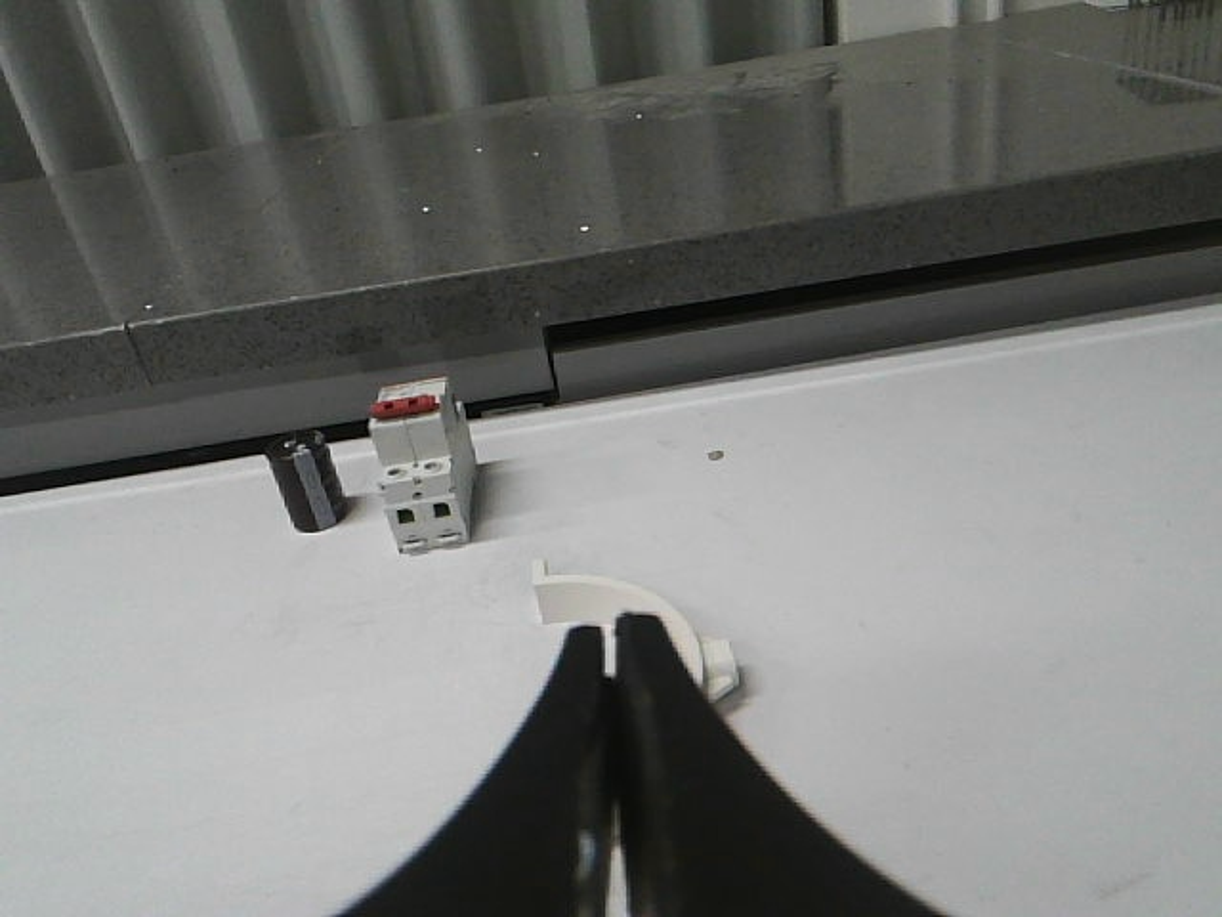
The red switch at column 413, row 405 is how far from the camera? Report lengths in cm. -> ~44.9cm
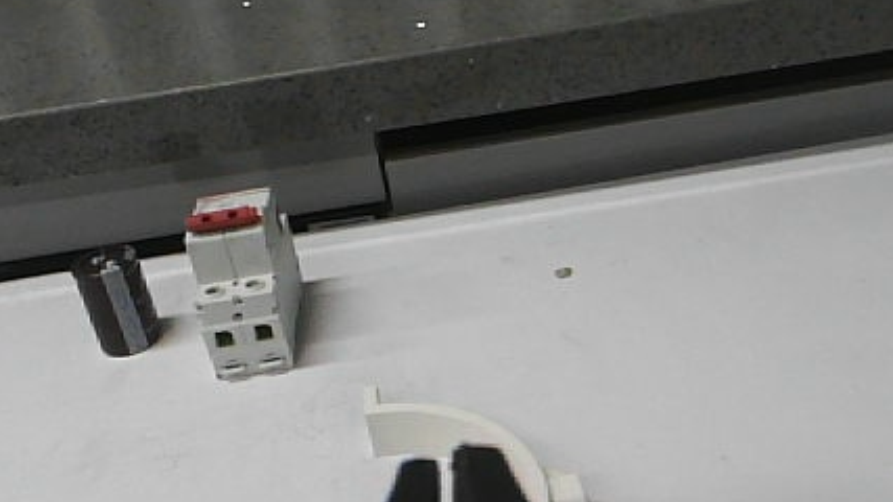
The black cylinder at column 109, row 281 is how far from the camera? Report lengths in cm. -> ~47.6cm
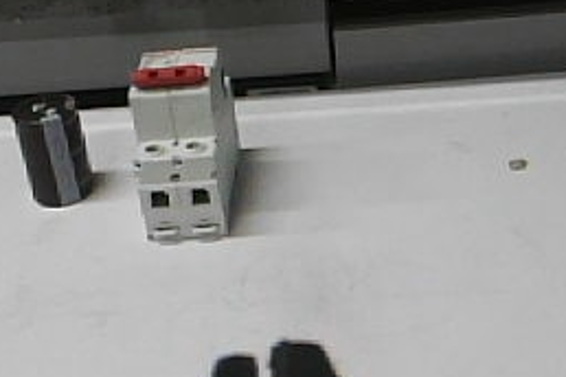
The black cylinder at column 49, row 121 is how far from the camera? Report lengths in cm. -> ~48.5cm
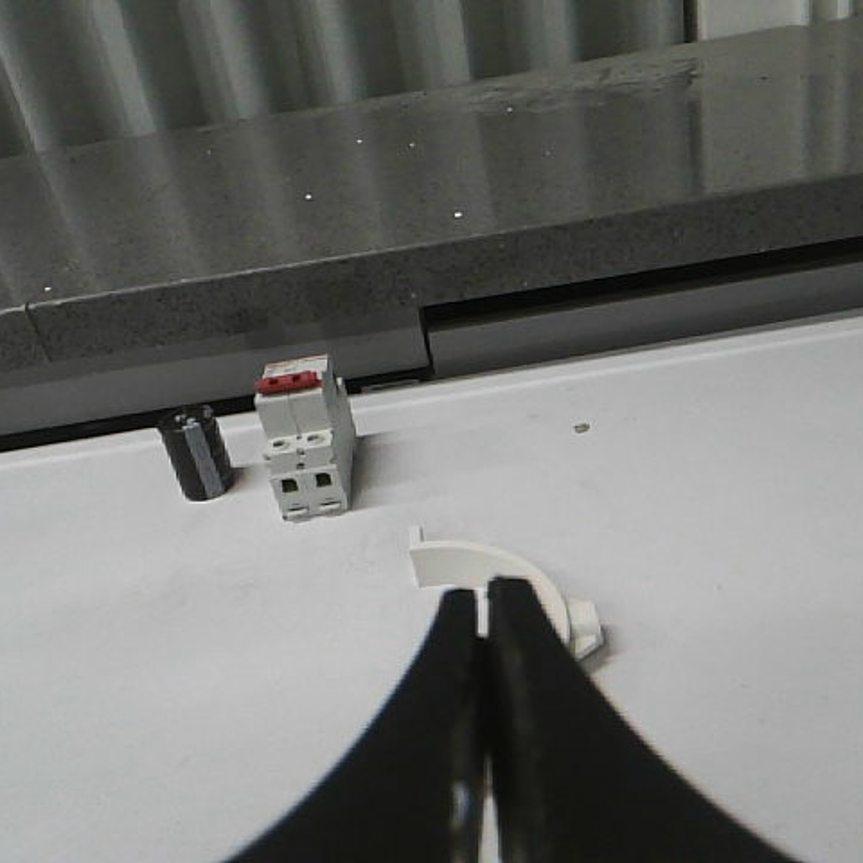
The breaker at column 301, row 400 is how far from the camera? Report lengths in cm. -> ~44.6cm
